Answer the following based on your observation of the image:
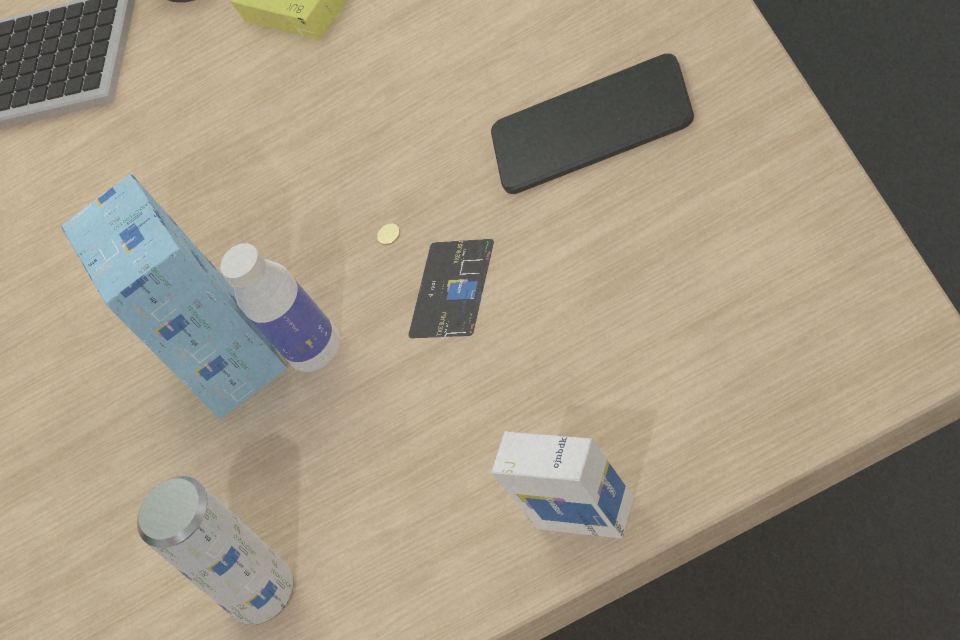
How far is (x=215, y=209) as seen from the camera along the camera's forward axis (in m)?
1.64

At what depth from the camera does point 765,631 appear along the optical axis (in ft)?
7.17

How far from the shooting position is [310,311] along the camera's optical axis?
1465 mm

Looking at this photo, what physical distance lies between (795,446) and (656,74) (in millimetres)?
352

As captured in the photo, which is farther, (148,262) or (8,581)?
(8,581)

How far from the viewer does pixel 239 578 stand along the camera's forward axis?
1343 millimetres

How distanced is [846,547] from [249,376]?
939 millimetres

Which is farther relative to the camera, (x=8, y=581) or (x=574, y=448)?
(x=8, y=581)

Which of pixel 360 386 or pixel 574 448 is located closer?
pixel 574 448

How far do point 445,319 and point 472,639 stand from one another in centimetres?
26.6

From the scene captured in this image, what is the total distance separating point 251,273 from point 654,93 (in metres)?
0.34

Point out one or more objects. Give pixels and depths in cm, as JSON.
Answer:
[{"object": "coin", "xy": [388, 234], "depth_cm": 154.2}, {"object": "bottle", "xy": [280, 308], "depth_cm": 143.8}]

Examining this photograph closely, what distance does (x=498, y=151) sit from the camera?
1.53m

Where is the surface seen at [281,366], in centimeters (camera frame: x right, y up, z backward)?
(-15.2, -3.6, -150.6)

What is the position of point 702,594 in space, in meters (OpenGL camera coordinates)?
(0.253, -0.312, -2.239)

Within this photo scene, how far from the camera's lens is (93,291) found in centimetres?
164.0

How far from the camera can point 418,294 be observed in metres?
1.50

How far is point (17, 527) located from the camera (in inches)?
60.35
